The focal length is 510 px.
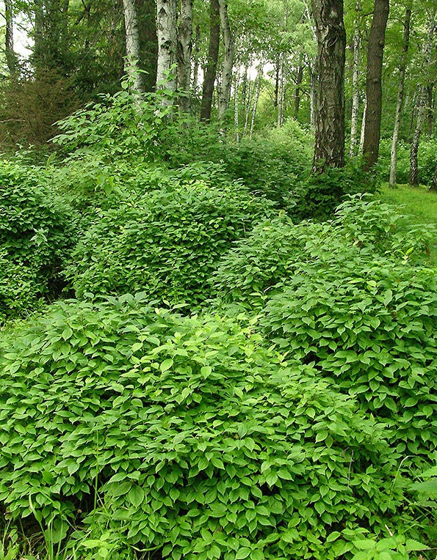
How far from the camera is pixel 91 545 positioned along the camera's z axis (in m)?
2.81

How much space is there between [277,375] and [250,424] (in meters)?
0.50

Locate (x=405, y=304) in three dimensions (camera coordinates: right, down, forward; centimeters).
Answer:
(134, 18, 365)

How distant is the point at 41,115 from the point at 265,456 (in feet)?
42.9

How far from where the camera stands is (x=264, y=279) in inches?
194

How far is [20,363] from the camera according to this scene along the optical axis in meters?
3.54

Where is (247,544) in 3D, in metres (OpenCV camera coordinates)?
(0.15, 1.38, 2.72)

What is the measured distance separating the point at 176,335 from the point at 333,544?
1.54 metres

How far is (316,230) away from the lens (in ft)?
17.5

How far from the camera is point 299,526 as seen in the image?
112 inches

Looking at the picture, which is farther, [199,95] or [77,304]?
[199,95]

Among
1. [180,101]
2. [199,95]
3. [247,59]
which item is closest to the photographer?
[180,101]

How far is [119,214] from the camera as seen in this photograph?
262 inches

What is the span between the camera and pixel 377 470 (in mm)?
3217

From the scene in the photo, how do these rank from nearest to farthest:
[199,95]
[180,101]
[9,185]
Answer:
[9,185], [180,101], [199,95]

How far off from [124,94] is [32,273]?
11.0ft

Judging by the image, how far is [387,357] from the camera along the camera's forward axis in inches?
140

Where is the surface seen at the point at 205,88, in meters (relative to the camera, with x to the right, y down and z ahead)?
(-0.44, -6.51, 17.28)

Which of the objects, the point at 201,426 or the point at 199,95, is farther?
the point at 199,95

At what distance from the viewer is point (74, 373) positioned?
3.52 metres

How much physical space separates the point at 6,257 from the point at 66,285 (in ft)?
2.84

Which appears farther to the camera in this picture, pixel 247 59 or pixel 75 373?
pixel 247 59

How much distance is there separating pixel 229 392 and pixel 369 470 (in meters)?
0.96
